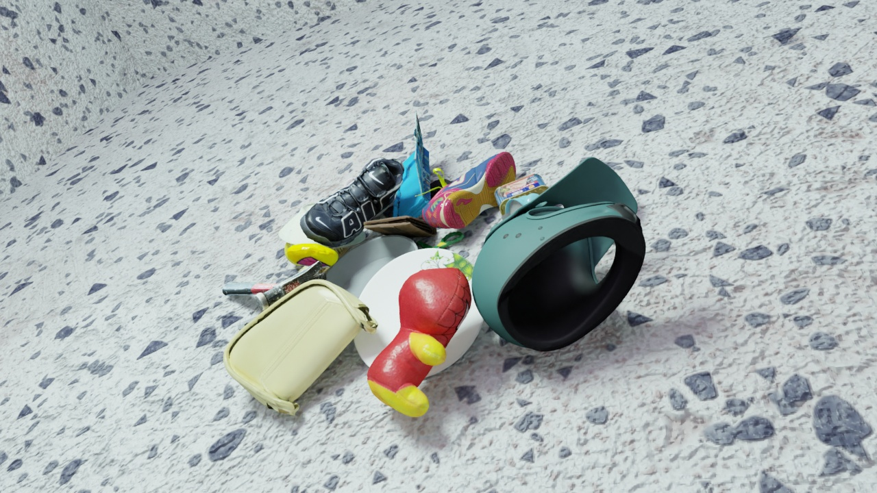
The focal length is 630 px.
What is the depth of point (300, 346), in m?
0.97
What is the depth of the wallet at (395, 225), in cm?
119.3
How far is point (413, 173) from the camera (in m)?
1.28
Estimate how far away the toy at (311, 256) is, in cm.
116.4
